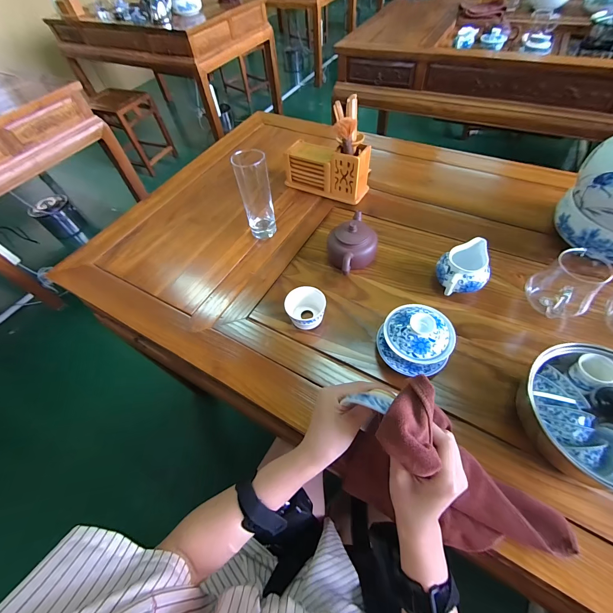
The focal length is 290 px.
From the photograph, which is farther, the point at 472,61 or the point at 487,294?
the point at 472,61

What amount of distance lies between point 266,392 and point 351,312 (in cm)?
19.4

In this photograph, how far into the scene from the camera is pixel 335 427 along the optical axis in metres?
0.325

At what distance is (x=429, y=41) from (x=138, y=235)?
1482 millimetres

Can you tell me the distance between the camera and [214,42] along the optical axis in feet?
6.532

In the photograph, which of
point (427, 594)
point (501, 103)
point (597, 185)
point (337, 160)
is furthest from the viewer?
point (501, 103)

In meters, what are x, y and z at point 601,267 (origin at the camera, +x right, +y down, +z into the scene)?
(0.423, -0.056, 0.413)

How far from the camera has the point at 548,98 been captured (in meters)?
1.173

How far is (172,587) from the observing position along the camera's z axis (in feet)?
0.910

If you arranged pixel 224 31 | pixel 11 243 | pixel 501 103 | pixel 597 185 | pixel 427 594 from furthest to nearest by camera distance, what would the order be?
pixel 224 31 > pixel 11 243 > pixel 501 103 > pixel 597 185 > pixel 427 594

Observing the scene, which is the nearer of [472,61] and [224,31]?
[472,61]

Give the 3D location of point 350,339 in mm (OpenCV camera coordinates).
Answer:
(73, 54, 473)

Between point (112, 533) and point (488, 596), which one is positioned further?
point (488, 596)

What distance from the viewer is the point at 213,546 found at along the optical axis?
324 millimetres

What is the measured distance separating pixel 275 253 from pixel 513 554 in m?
0.563

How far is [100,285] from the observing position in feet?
1.917

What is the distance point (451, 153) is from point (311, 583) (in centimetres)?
99.2

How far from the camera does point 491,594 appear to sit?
93.3cm

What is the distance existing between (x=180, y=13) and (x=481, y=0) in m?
1.864

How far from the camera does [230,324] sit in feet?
1.675

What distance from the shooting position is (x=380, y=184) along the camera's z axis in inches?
28.35

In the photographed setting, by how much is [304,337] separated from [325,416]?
17.3 centimetres

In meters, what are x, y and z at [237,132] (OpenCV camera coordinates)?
(-0.219, -0.554, 0.920)
